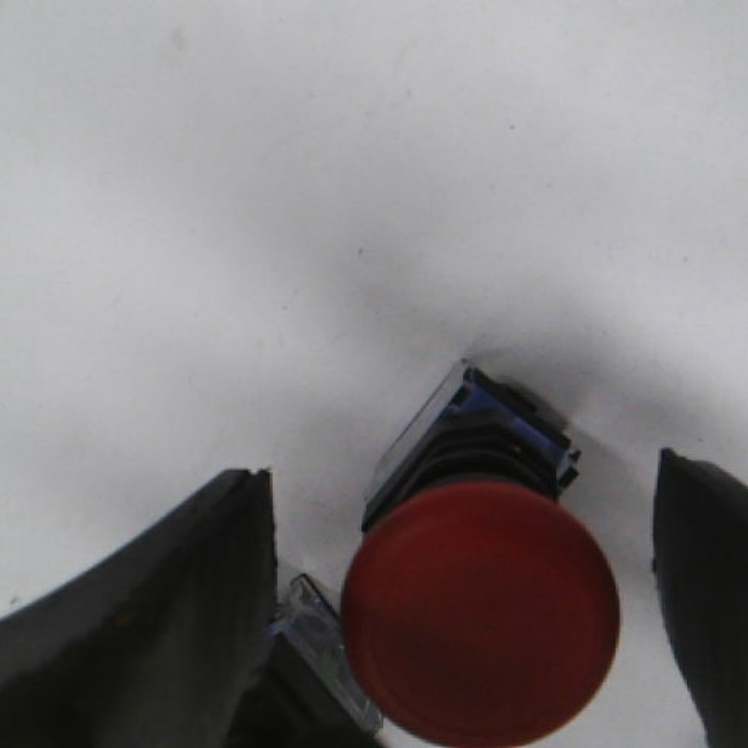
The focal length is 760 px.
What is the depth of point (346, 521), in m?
0.180
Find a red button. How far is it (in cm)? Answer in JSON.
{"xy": [482, 599], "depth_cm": 10.2}
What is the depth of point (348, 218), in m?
0.167
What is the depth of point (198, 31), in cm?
16.0
